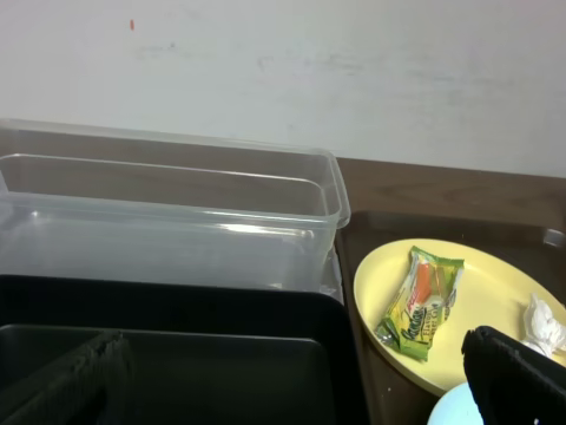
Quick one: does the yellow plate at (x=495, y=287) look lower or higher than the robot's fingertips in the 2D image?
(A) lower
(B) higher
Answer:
(B) higher
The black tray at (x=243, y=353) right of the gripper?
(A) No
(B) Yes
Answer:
(A) No
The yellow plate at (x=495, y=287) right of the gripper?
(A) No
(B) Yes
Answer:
(B) Yes
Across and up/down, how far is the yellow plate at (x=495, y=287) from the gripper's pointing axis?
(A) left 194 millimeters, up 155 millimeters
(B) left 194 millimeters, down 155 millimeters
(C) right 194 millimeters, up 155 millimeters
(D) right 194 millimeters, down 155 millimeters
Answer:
(D) right 194 millimeters, down 155 millimeters
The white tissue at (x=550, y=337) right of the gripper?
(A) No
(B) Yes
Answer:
(B) Yes
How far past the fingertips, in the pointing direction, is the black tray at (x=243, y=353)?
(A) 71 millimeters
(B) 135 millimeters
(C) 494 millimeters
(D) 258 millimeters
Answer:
(B) 135 millimeters
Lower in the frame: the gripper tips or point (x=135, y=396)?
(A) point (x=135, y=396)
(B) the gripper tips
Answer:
(A) point (x=135, y=396)
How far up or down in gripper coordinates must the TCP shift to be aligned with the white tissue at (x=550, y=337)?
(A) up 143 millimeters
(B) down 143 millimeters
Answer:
(B) down 143 millimeters
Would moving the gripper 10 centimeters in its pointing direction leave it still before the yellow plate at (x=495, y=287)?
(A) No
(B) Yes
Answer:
(B) Yes
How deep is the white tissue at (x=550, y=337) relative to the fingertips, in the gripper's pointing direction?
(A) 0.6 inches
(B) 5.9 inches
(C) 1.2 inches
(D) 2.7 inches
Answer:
(B) 5.9 inches
